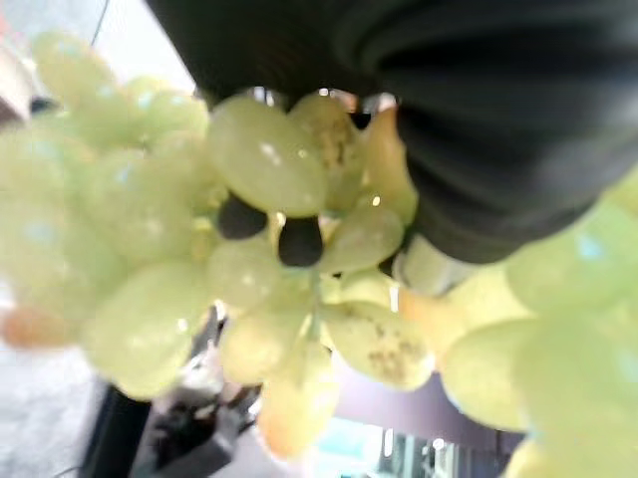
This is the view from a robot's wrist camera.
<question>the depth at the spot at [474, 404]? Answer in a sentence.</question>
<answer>The spot at [474, 404] has a depth from the camera of 8.5 cm.</answer>
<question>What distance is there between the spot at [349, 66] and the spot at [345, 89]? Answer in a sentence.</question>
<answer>The real-world distance between the spot at [349, 66] and the spot at [345, 89] is approximately 1.8 cm.</answer>
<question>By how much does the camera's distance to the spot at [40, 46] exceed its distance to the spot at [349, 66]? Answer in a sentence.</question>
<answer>The distance from the camera to the spot at [40, 46] exceeds that to the spot at [349, 66] by 3.0 cm.</answer>
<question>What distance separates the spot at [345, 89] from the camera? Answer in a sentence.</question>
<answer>Measured from the camera, the spot at [345, 89] is 7.8 cm away.</answer>
